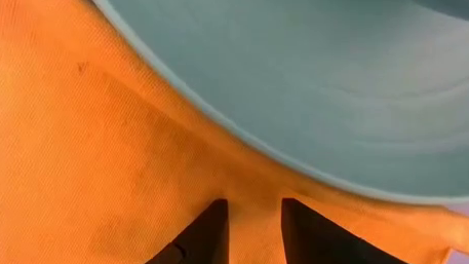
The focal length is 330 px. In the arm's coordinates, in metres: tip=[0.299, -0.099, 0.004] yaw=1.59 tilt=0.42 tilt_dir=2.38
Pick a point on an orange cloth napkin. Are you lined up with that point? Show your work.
Orange cloth napkin: pixel (60, 162)
Where the gripper would land: (251, 209)
Gap right in the picture ≈ -0.058 m
Gap up in the picture ≈ 0.016 m
Picture right, in the arm's axes = (cos(yaw), sin(yaw)) = (cos(1.59), sin(1.59)) = (-0.019, 1.000)
Picture up, in the arm's axes = (-sin(yaw), cos(yaw)) = (-1.000, -0.019)
Move = gap right × picture right + gap up × picture up = -0.058 × (-0.019, 1.000) + 0.016 × (-1.000, -0.019) = (-0.015, -0.058) m
New position = tip + move = (0.299, -0.099) + (-0.015, -0.058) = (0.284, -0.157) m
Distance to move = √((-0.015)² + (-0.058)²) = 0.060 m
Lined up (within 0.02 m)? 0.060 ≥ 0.02, so no
